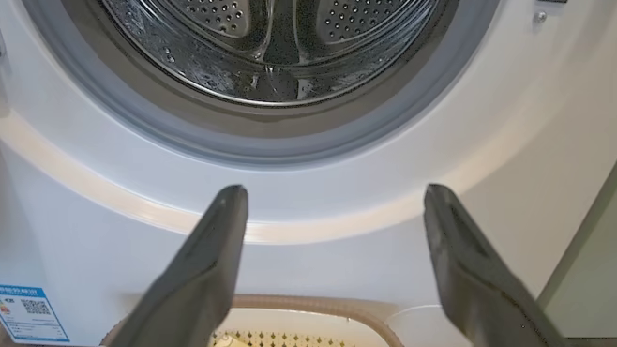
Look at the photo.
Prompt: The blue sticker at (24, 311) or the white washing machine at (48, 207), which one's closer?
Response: The white washing machine

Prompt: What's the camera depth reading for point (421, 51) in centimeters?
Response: 33.5 cm

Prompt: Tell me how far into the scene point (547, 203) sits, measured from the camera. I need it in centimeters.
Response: 39.3 cm

